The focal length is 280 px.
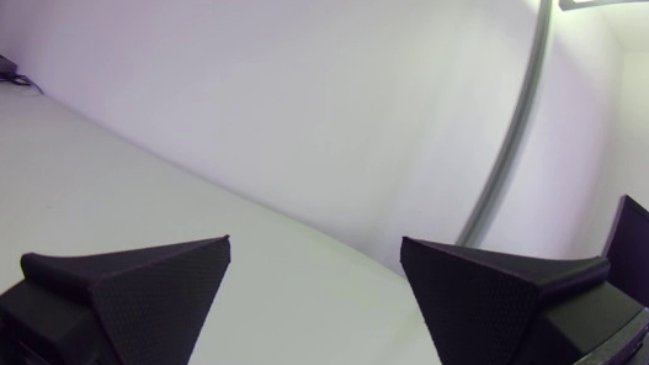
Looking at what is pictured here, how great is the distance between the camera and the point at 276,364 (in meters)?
0.272

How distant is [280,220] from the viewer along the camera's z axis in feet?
2.450

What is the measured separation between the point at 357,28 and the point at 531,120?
551mm

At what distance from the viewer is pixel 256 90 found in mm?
713

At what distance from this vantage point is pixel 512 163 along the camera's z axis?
61.3 centimetres

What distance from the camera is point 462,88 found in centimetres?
80.6

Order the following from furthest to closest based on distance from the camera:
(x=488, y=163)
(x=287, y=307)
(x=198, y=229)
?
(x=488, y=163), (x=198, y=229), (x=287, y=307)

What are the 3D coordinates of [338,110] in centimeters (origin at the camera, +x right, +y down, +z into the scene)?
(3.8, -20.0, 76.2)

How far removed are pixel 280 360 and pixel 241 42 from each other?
0.728 m

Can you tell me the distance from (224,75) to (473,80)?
30.90 inches

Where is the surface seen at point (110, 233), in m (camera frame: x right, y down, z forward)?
(-0.309, 0.077, 0.314)

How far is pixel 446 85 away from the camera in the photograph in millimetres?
795

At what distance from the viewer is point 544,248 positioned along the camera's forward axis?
106.3cm

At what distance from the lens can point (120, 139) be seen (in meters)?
0.649

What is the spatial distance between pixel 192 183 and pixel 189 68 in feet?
1.042

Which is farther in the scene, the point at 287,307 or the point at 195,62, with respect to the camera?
the point at 195,62

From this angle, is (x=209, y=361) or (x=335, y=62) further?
(x=335, y=62)

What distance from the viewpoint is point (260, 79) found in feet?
2.320

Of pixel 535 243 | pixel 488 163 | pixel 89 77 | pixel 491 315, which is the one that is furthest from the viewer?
pixel 535 243

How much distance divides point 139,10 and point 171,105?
1.096ft

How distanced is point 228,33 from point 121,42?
0.352 meters

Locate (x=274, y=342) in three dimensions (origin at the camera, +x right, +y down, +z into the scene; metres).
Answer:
(-0.062, 0.201, 0.308)

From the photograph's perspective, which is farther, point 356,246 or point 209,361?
point 356,246
